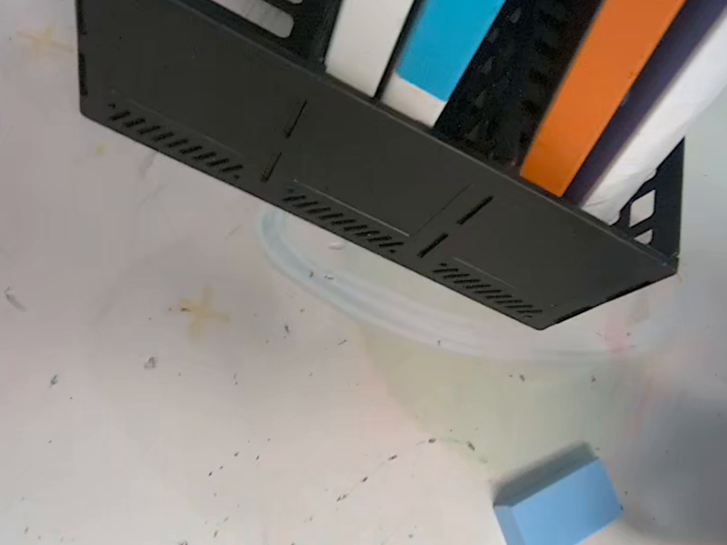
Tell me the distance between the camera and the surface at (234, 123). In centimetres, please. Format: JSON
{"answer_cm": 24.5}
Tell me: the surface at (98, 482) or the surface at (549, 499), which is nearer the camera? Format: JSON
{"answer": "surface at (98, 482)"}
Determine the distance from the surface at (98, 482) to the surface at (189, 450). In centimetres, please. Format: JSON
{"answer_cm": 3.6}
